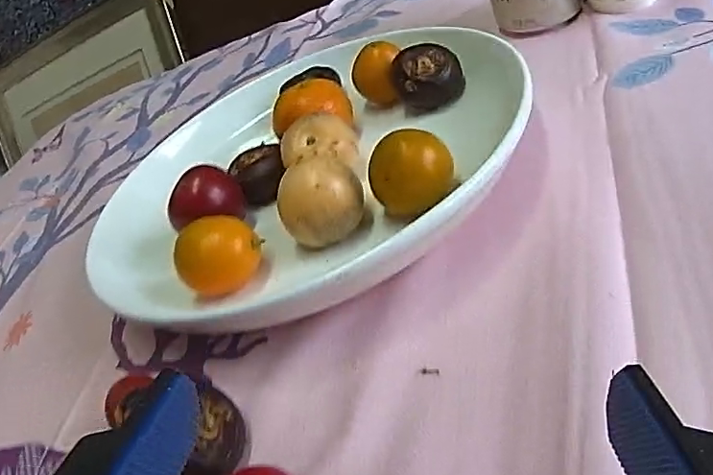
Measuring sideways from the white oval plate @ column 131, row 273, which edge of the frame, right or left, could a ruler reach in the shortest distance?
A: left
B: right
A

Should a person facing the camera turn left to look at the white oval plate @ column 131, row 273?
A: yes
B: no
B

